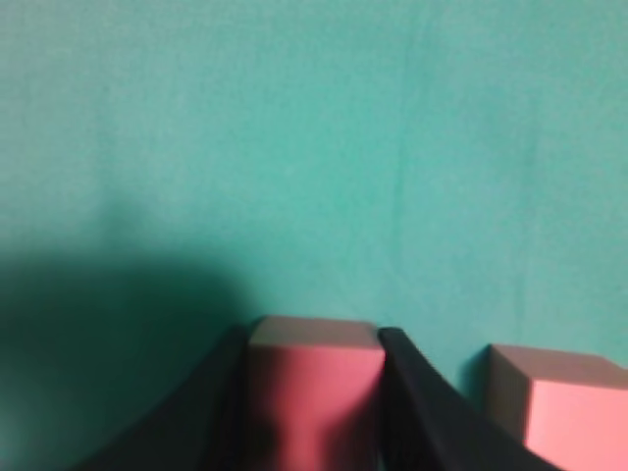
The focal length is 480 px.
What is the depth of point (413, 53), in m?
0.136
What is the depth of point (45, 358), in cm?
14.3
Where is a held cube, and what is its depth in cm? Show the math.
Position in the image: (314, 393)
Endpoints: (246, 392), (376, 401)
Apparent size = sqrt((376 - 246)**2 + (401 - 392)**2) = 130 px
Real size ~ 2.7 cm
Distance = focal length * real size / apparent size = 480 * 2.7 / 130 = 10.0 cm
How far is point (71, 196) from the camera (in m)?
0.142
